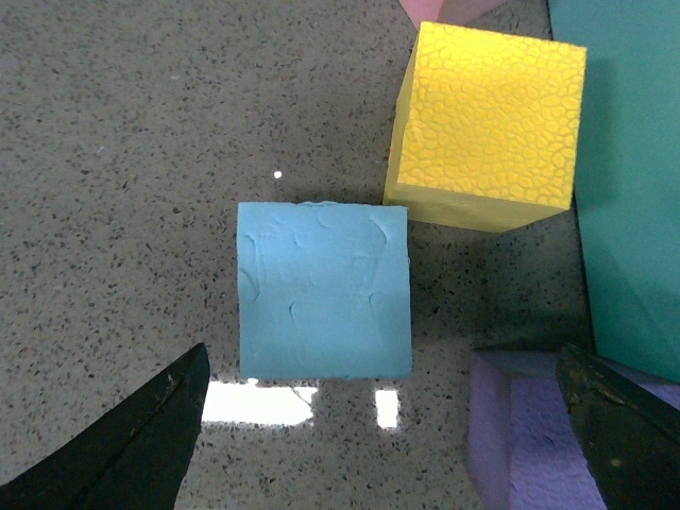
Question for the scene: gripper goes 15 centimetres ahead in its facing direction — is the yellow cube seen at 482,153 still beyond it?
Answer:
nope
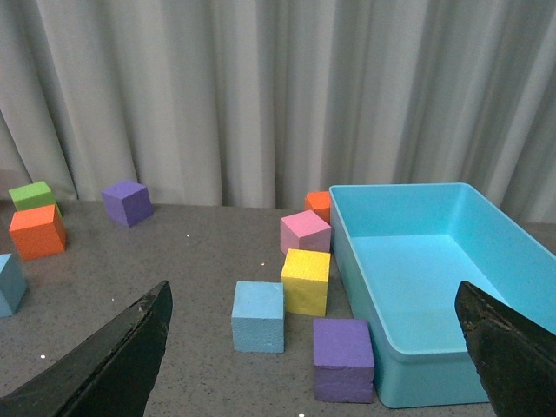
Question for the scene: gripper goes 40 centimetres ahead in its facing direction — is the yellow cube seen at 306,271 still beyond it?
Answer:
nope
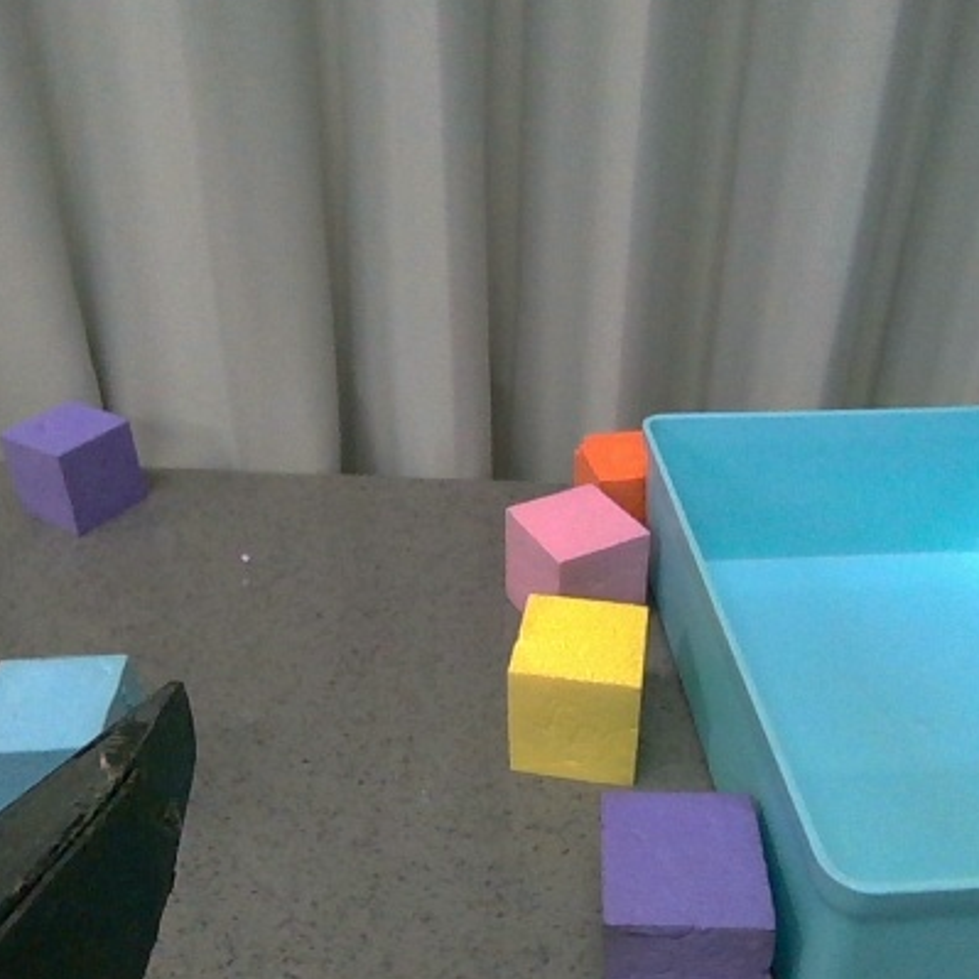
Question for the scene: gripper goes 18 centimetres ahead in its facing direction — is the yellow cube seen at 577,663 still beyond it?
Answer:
yep
